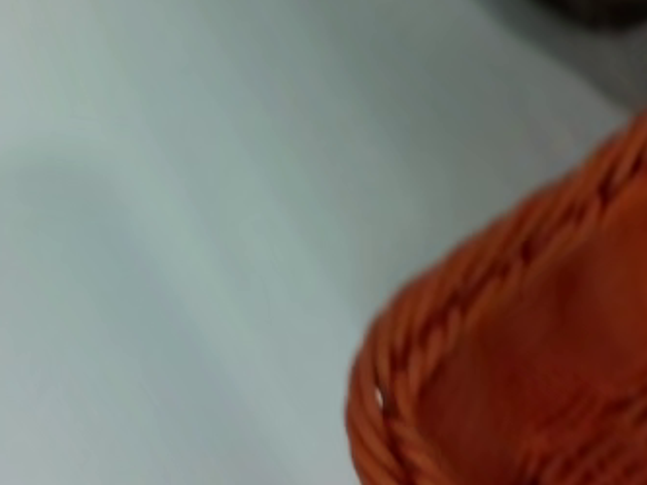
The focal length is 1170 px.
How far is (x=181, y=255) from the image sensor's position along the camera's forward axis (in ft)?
1.118

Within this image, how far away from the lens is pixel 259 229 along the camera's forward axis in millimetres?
340

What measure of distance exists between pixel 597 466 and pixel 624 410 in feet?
0.052

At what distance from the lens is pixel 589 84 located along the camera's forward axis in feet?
1.135

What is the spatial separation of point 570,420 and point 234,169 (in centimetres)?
11.8

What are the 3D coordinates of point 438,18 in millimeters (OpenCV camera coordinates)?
(35, -68, 355)

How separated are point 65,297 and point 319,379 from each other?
79mm

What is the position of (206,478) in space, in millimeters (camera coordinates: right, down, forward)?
(-32, 65, 324)

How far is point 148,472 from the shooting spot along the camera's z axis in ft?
1.069

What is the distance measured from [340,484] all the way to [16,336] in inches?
4.10

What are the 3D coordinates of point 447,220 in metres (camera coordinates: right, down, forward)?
(0.035, -0.006, 0.336)

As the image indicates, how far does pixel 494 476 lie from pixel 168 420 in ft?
0.300

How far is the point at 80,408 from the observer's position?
0.333 metres

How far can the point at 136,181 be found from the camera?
0.348 m

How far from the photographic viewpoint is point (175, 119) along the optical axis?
1.157 ft

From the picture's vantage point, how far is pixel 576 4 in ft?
1.089

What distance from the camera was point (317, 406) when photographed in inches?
12.84

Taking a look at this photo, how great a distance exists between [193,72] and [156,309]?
0.244 ft
